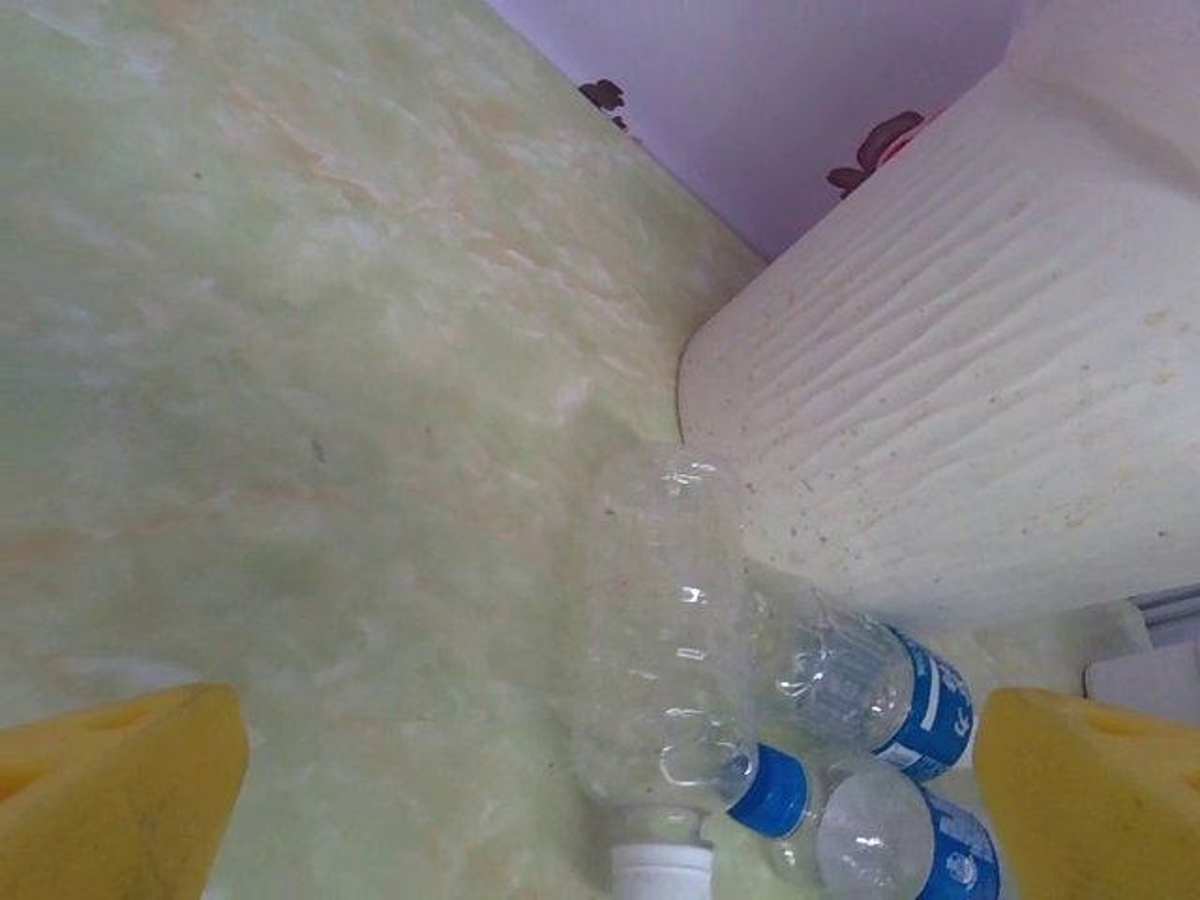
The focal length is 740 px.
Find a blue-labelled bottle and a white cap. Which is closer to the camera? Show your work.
Blue-labelled bottle: pixel (848, 679), depth ≈ 29.8 cm
White cap: pixel (647, 870), depth ≈ 21.5 cm
Comparison: 21.5 < 29.8
Closer to the camera: white cap
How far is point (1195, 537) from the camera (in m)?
0.26
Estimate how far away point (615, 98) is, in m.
0.52
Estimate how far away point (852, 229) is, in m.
0.33
